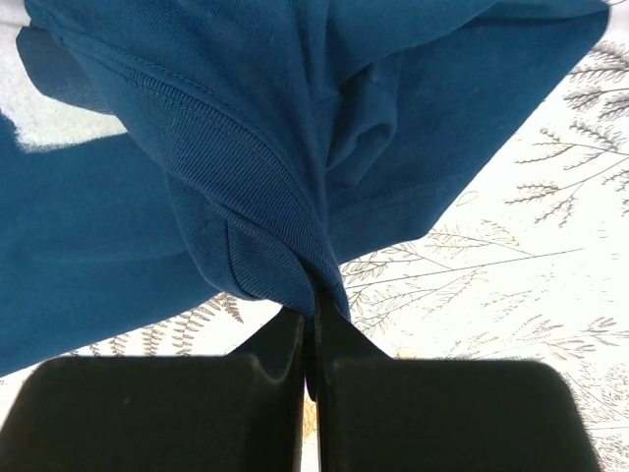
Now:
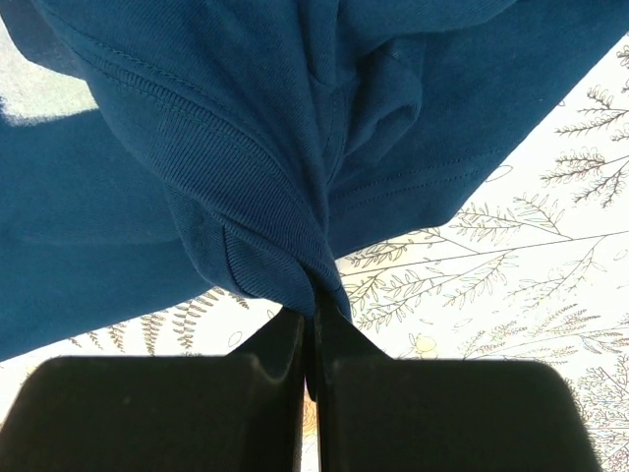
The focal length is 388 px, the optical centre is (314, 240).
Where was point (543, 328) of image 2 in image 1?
[514, 337]
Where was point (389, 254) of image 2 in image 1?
[372, 271]
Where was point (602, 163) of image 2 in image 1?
[557, 189]
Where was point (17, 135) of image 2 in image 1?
[30, 161]
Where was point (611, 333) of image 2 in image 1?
[574, 341]
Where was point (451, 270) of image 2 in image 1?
[428, 285]
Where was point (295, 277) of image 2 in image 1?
moved
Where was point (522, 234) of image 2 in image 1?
[490, 252]
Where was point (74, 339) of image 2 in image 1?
[77, 352]
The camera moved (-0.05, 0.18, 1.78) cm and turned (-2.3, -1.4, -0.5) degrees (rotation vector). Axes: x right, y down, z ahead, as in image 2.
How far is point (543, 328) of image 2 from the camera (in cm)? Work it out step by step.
In image 1: (514, 337)
Lens distortion: small
Without the rotation = (514, 337) rotated by (2.3, 1.4, 0.5) degrees = (523, 324)
Parallax in x = 523 - 543 = -20 px
Pixels from centre = 523 - 314 = 209 px
Depth = (focal length * move right - pixels from centre * move ahead) / parallax = (388 * (-0.05) - 209 * 1.78) / (-20) = (-19.4 - 372.02) / (-20) = -391.42 / (-20) = 19.6 cm
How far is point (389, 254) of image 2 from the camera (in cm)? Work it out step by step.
In image 1: (372, 271)
Lens distortion: small
Without the rotation = (372, 271) rotated by (2.3, 1.4, 0.5) degrees = (381, 256)
Parallax in x = 381 - 389 = -8 px, too small to triangulate
Depth by eye ~ 18.0 cm
